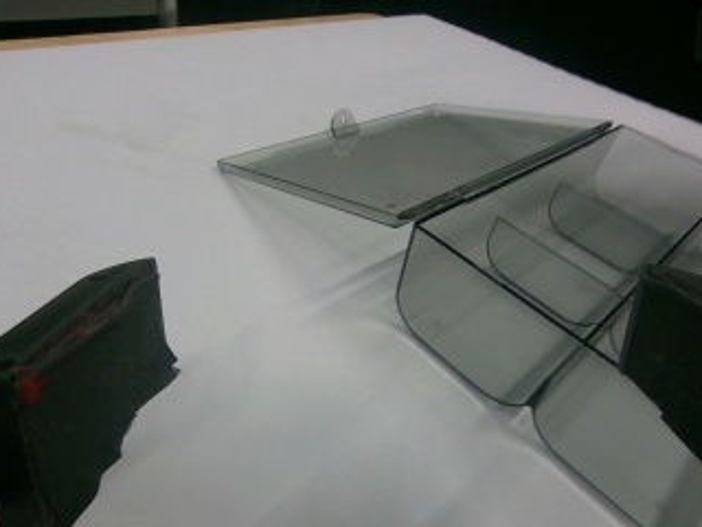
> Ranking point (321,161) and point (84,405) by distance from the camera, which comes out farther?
Comparing point (84,405) and point (321,161), the more distant object is point (321,161).
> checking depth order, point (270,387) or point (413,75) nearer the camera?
Comparing how far point (270,387) and point (413,75) are from the camera, the nearer is point (270,387).
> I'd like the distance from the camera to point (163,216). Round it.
The camera's distance to point (163,216) comes out to 0.21m.
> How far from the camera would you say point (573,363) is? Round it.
Along the camera's viewing axis, point (573,363) is 0.13m out.
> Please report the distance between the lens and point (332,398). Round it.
Point (332,398) lies at roughly 0.16m from the camera.
